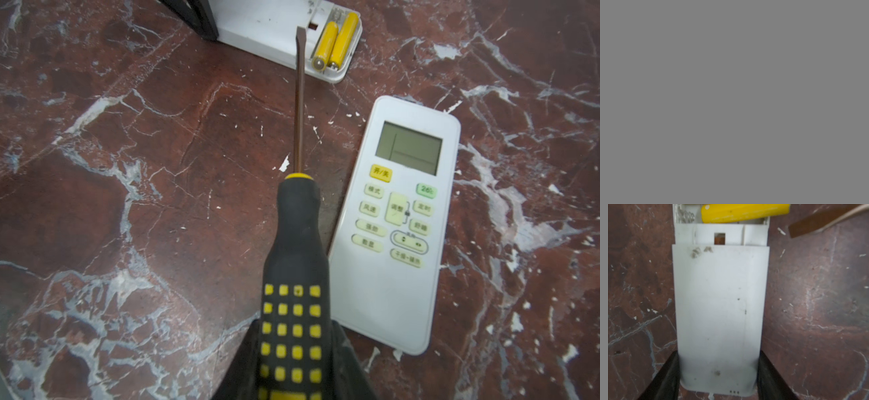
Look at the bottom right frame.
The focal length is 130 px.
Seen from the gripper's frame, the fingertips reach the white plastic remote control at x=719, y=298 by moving 0.00 m to the right, 0.05 m up and 0.00 m forward.
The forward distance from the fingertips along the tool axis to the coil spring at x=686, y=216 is 0.02 m.
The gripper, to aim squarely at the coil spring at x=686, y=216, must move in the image up.
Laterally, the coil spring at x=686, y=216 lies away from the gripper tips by 0.02 m to the left.
